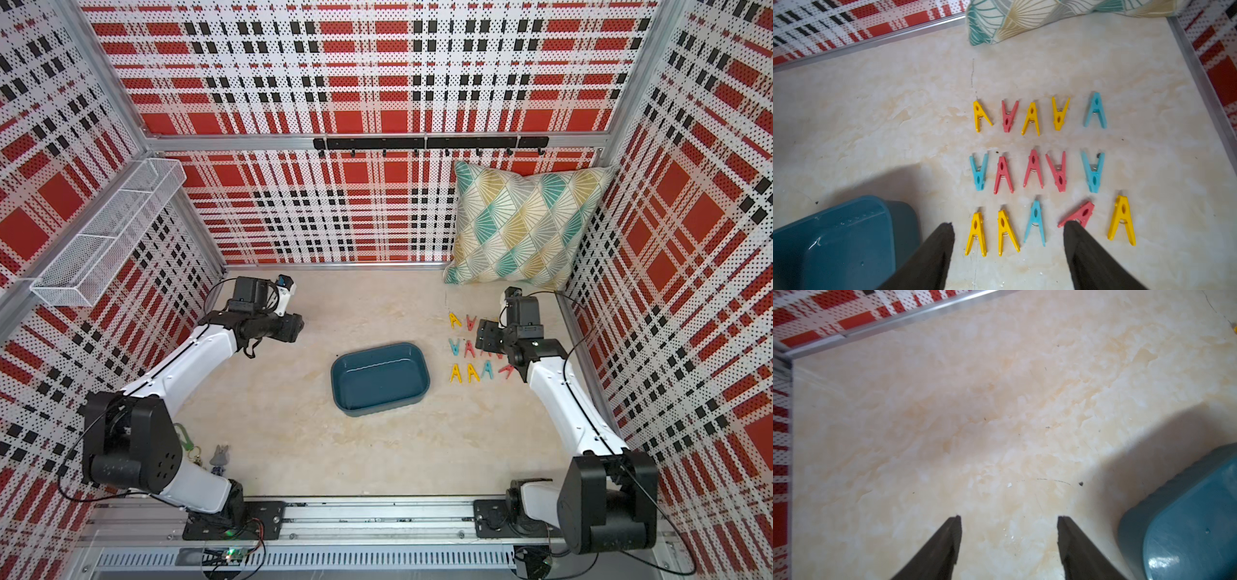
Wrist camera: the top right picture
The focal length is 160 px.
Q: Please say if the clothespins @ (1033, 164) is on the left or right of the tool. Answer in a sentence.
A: To grasp the clothespins @ (1033, 164), the jaws have to slide right.
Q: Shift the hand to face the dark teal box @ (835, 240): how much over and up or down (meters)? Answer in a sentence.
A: The gripper is lined up with the dark teal box @ (835, 240) once it moves 0.305 m left and 0.187 m down.
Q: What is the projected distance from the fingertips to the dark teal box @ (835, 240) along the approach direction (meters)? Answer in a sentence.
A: In the gripper's forward direction, the gap from the tips to the dark teal box @ (835, 240) measures 0.121 m.
